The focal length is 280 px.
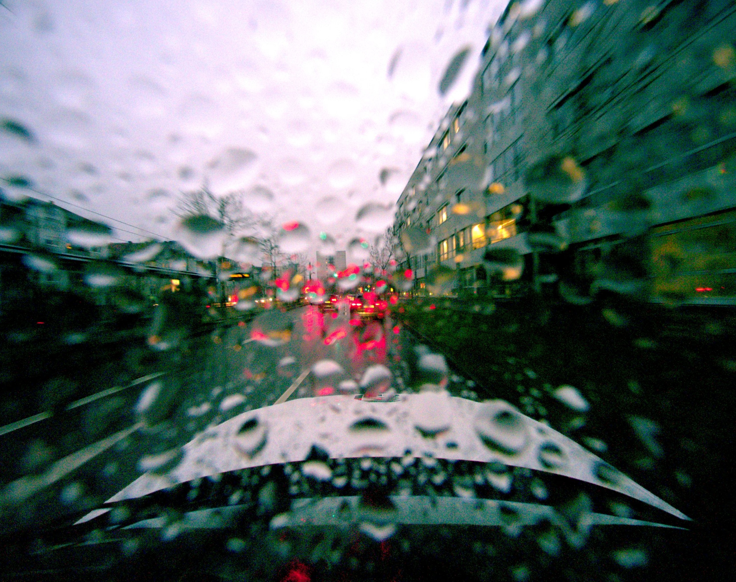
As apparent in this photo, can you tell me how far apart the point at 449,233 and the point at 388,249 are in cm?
727

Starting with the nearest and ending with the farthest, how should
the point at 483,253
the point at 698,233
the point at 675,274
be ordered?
the point at 675,274
the point at 698,233
the point at 483,253

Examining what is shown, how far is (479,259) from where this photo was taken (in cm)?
2245

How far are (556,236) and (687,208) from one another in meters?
5.50

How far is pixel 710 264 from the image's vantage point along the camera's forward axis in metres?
8.43

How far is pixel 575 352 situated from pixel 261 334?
1006 centimetres

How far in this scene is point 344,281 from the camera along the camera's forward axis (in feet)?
43.5

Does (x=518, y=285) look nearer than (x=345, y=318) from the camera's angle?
No

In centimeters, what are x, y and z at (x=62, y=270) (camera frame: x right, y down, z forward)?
(-755, -45, 669)

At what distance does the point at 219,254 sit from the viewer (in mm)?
16892

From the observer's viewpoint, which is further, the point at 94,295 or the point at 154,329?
the point at 154,329

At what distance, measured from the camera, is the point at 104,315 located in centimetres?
792

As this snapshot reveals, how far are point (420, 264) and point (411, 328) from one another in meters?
29.7

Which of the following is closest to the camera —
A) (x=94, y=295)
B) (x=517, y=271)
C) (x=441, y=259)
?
(x=94, y=295)

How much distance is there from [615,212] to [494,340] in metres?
9.19

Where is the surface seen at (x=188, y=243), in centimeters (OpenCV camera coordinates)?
(-1039, -252, 1553)

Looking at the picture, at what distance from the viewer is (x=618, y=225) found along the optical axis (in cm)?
1106

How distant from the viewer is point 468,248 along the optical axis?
25.4m

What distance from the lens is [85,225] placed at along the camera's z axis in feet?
149

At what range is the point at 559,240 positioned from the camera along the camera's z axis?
1408cm

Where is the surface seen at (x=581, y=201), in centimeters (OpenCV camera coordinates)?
(399, -165, 527)

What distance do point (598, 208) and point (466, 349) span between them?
10.4m

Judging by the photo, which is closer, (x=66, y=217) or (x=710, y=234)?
(x=710, y=234)
